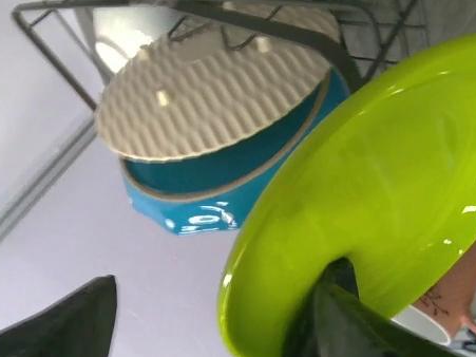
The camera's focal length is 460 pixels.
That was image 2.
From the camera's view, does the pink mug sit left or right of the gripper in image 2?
Right

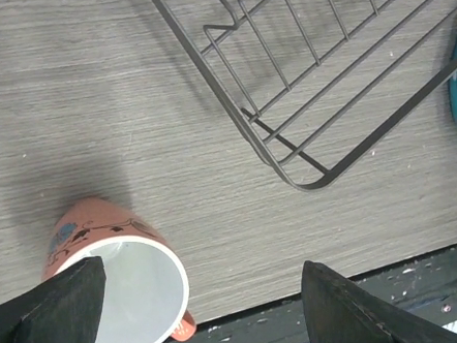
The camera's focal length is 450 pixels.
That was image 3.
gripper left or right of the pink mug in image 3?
Right

